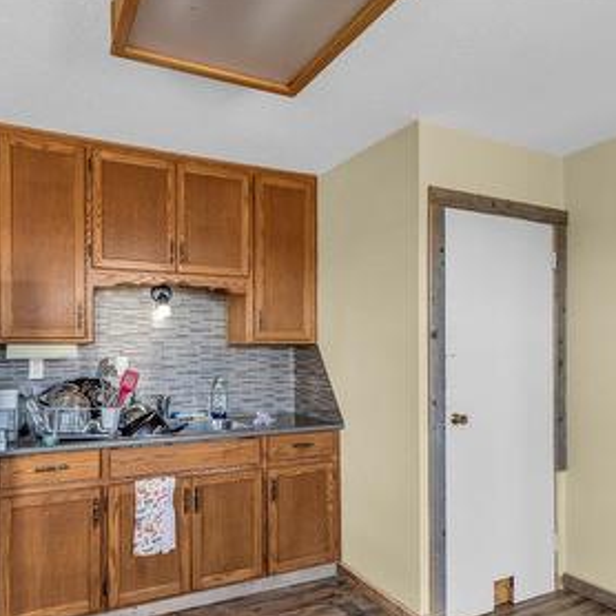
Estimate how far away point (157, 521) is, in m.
2.521
